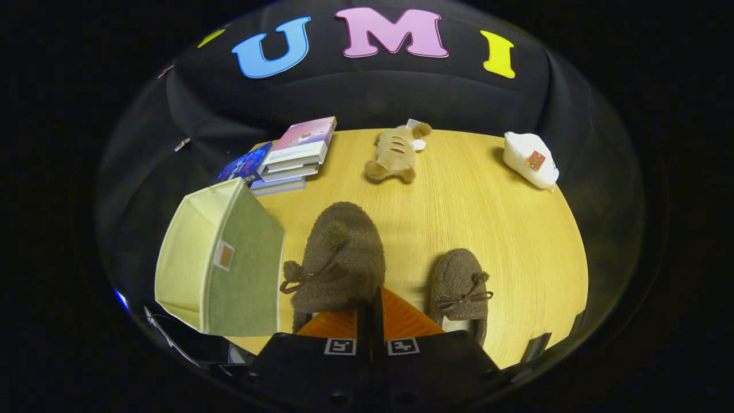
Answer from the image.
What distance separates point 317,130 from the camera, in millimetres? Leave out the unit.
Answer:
483
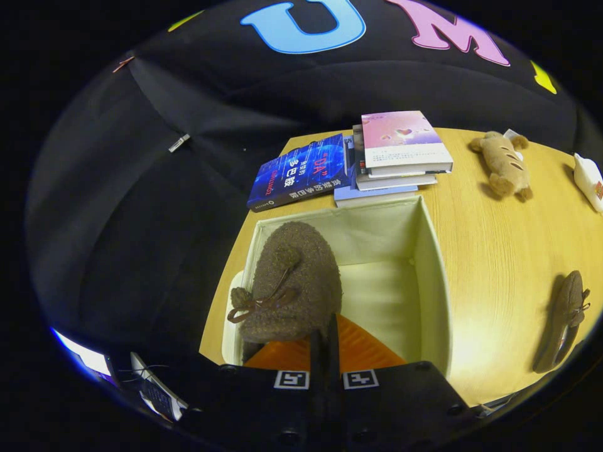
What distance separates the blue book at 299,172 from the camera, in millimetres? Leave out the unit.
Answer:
477
